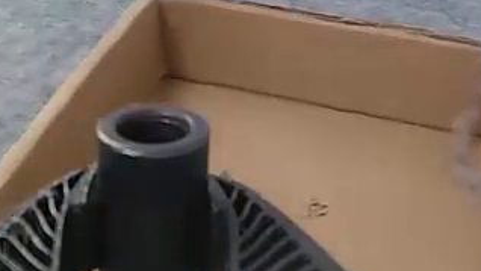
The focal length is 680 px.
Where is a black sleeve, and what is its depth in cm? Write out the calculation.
Position in the image: (150, 236)
Edges: (99, 221), (212, 221)
Apparent size = 212 - 99 = 113 px
True size ≈ 1.9 cm
Depth = focal length · true size / apparent size = 680 · 1.9 / 113 = 11.4 cm
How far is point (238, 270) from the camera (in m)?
0.095
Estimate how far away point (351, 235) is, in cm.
25.1
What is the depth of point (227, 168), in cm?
27.8
